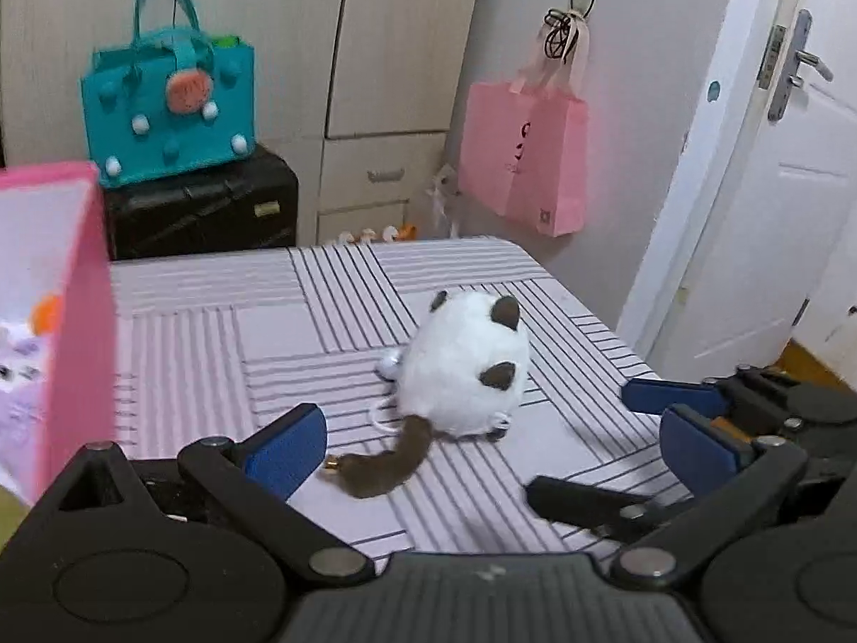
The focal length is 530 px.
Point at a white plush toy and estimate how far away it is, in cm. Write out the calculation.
Location: (462, 371)
Opposite edges: (394, 487), (496, 296)
Size in pixels = sqrt((496 - 394)**2 + (487 - 296)**2) = 217 px
Physical size ~ 11.3 cm
Depth = focal length * physical size / size in pixels = 530 * 11.3 / 217 = 27.6 cm
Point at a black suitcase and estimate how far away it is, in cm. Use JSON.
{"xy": [237, 205], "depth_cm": 79.6}
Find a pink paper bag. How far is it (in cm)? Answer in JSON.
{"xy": [525, 127], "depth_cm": 99.1}
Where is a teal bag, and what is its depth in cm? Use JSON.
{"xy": [166, 102], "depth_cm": 66.3}
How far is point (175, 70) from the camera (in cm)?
64.6
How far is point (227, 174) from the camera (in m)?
0.79
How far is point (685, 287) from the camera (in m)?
0.99
